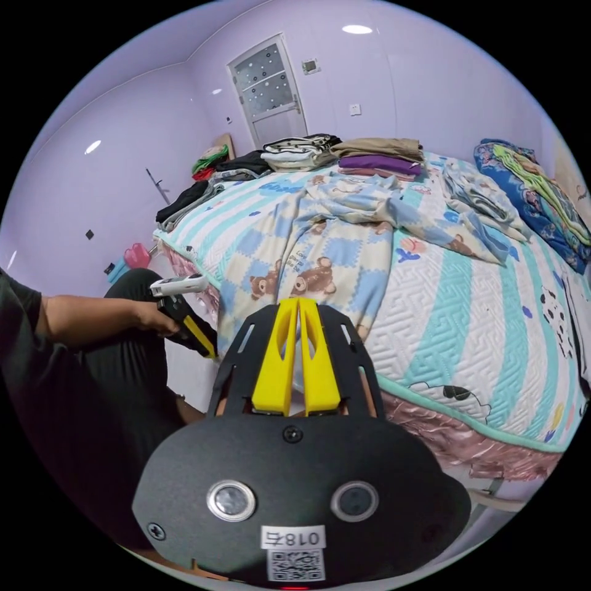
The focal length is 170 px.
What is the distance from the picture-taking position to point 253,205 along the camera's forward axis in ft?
1.654

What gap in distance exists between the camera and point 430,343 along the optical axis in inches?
6.98

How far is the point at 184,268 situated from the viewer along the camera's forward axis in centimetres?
56.6

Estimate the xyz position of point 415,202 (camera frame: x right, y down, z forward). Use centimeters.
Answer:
(32.9, -27.3, 36.7)

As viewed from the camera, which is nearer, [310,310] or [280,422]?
[280,422]

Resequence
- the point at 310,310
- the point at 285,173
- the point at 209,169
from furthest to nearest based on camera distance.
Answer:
the point at 209,169
the point at 285,173
the point at 310,310

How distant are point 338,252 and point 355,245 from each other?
3.3 cm

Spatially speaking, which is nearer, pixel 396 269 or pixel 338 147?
pixel 396 269

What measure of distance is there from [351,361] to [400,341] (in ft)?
0.540

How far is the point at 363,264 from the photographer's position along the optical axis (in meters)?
0.245

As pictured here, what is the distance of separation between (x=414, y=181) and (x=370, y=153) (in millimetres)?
194

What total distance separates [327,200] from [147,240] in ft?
8.411

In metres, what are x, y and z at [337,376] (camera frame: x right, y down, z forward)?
(0.017, 0.032, 0.068)

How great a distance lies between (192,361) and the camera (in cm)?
84.7

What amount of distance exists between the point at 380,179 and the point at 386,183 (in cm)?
6.7

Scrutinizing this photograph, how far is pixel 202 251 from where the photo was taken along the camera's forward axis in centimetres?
42.8

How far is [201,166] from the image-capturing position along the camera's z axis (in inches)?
64.57

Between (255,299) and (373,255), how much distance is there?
21.4 centimetres

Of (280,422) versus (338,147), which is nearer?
(280,422)

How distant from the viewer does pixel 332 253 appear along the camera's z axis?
10.79 inches

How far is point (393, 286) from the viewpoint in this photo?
225 mm

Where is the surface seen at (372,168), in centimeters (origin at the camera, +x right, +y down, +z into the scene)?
(27.4, -48.0, 49.0)

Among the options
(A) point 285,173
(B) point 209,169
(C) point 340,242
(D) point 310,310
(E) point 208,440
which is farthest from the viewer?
(B) point 209,169
